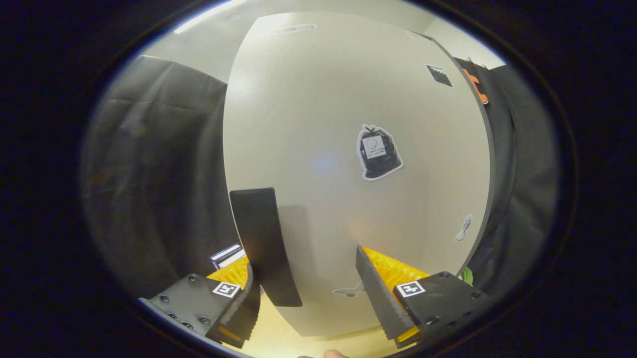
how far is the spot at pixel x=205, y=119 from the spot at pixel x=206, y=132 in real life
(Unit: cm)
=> 7.3
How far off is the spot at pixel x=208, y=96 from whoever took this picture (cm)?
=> 51.2
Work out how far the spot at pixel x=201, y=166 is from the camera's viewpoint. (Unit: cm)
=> 55.7
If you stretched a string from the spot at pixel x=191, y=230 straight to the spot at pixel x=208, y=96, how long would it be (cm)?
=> 70.5
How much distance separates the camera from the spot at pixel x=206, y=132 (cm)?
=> 55.6
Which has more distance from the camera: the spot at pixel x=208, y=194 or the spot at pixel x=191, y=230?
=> spot at pixel x=208, y=194
